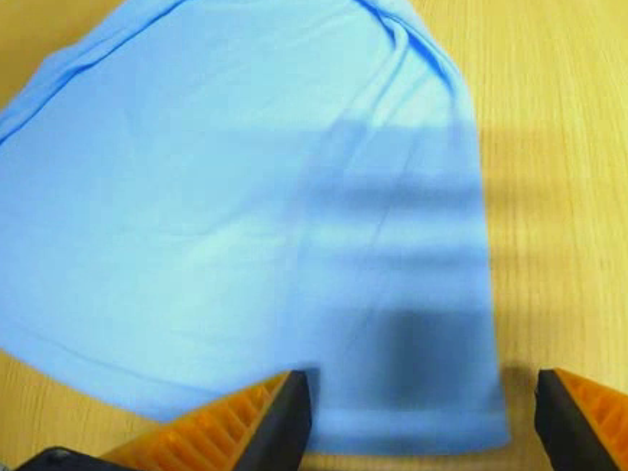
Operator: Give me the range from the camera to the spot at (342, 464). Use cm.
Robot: 14.7 cm
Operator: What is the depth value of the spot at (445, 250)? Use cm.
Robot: 17.8 cm
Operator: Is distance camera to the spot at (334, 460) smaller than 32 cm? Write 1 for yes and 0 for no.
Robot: 1
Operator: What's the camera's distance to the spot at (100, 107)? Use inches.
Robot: 10.8 in
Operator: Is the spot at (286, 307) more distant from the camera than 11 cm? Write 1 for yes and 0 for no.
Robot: 1
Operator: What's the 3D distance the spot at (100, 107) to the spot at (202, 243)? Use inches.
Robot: 5.9 in
